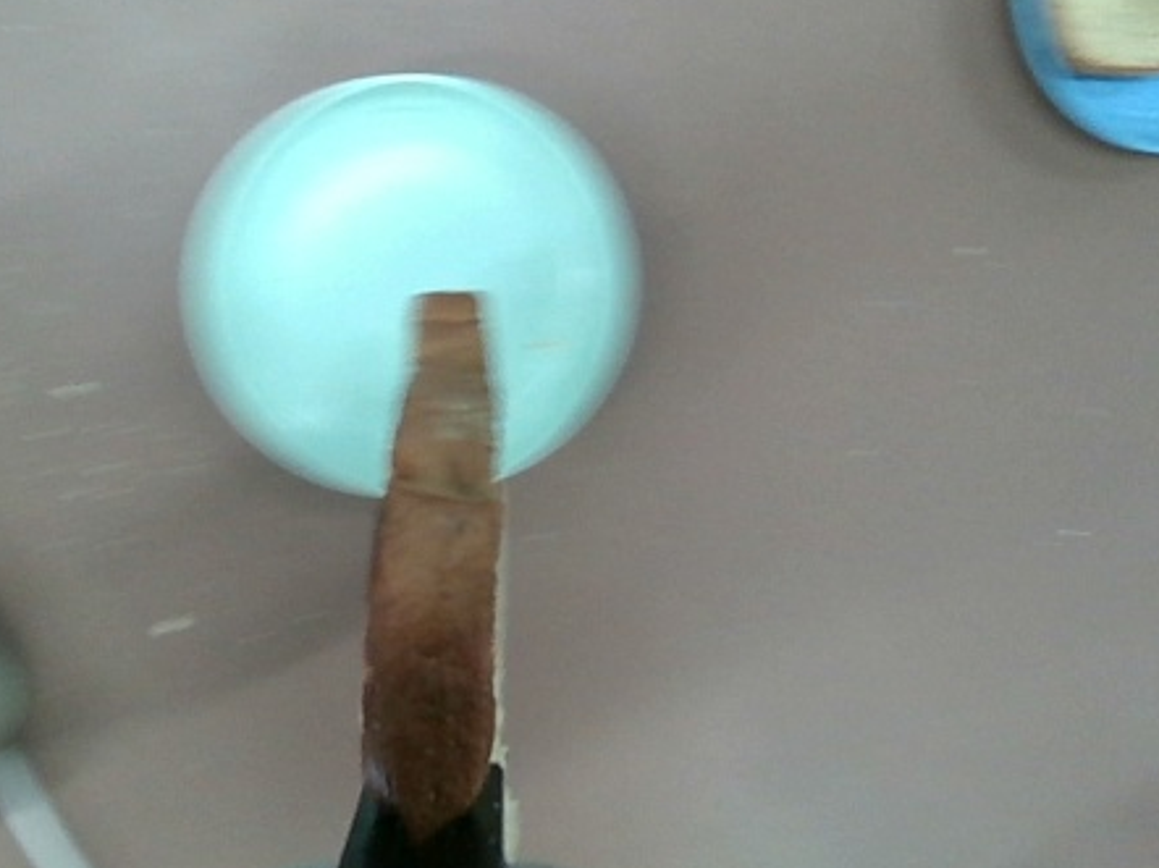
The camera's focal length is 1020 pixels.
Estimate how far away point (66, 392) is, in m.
0.503
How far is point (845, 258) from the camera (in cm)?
52.4
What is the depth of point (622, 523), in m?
0.559
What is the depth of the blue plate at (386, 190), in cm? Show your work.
Real size ≈ 22.4 cm
Edges: (185, 315), (633, 245)
Apparent size = √((633 − 185)² + (315 − 245)²) = 453 px
Distance from the camera = focal length × real size ÷ apparent size = 1020 × 22.4 ÷ 453 = 50.4 cm
